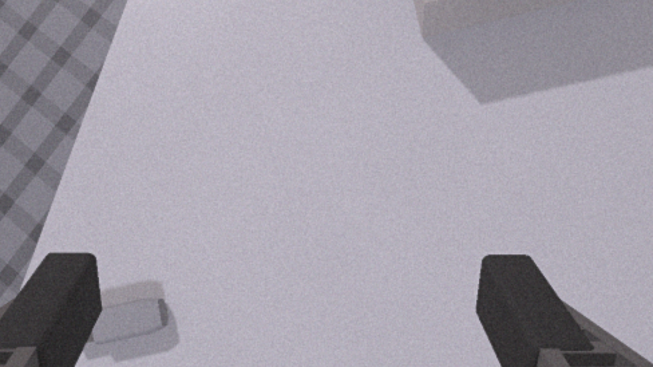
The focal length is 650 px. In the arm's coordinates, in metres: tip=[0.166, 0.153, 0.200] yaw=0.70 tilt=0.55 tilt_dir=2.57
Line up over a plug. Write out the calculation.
Plug: pixel (129, 320)
Where the gripper would land: (360, 275)
Offset right in the picture ~ -0.100 m
Offset up in the picture ~ -0.020 m
Picture right, in the arm's axes = (cos(yaw), sin(yaw)) = (cos(0.70), sin(0.70)) = (0.765, 0.644)
Picture up, in the arm's axes = (-sin(yaw), cos(yaw)) = (-0.644, 0.765)
Move = offset right * picture right + offset up * picture up = -0.100 * (0.765, 0.644) + (-0.020) * (-0.644, 0.765) = (-0.064, -0.080) m
Target = tip + move = (0.166, 0.153) + (-0.064, -0.080) = (0.102, 0.073) m
Length of the move = sqrt((-0.064)**2 + (-0.080)**2) = 0.102 m
Already lined up (within 0.02 m)? 0.102 >= 0.02, so no
